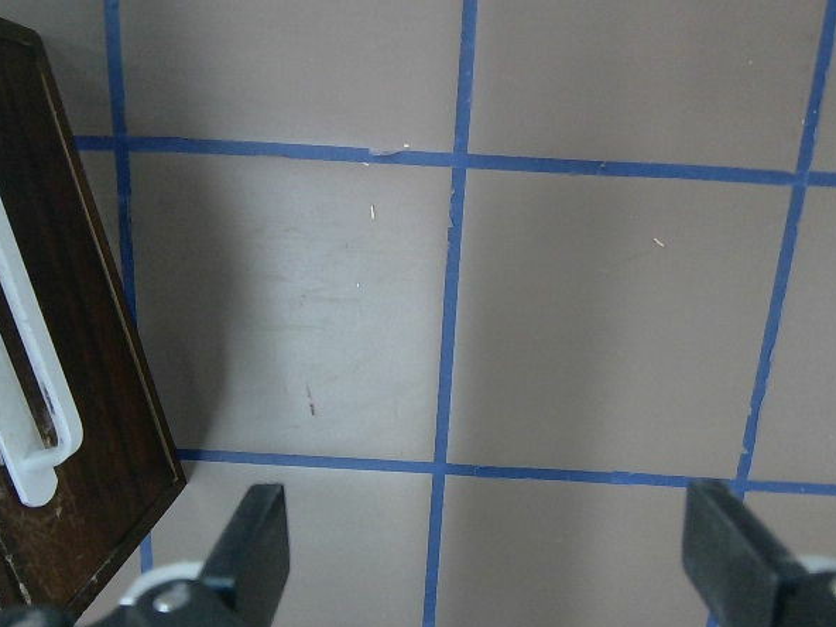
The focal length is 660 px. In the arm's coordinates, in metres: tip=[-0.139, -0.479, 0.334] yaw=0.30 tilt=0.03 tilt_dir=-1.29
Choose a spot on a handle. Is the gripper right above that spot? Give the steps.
Handle: at (31, 462)
Where the gripper would land: (462, 280)
Offset right in the image ≈ -0.228 m
Offset up in the image ≈ -0.069 m
Image right, in the arm's axes = (cos(yaw), sin(yaw)) = (cos(0.30), sin(0.30)) = (0.955, 0.296)
Image up, in the arm's axes = (-sin(yaw), cos(yaw)) = (-0.296, 0.955)
Move = offset right × image right + offset up × image up = -0.228 × (0.955, 0.296) + (-0.069) × (-0.296, 0.955) = (-0.197, -0.133) m
Target = tip + move = (-0.139, -0.479) + (-0.197, -0.133) = (-0.336, -0.612) m
Length of the move = √((-0.197)² + (-0.133)²) = 0.238 m
Lined up (within 0.02 m)? 0.238 ≥ 0.02, so no
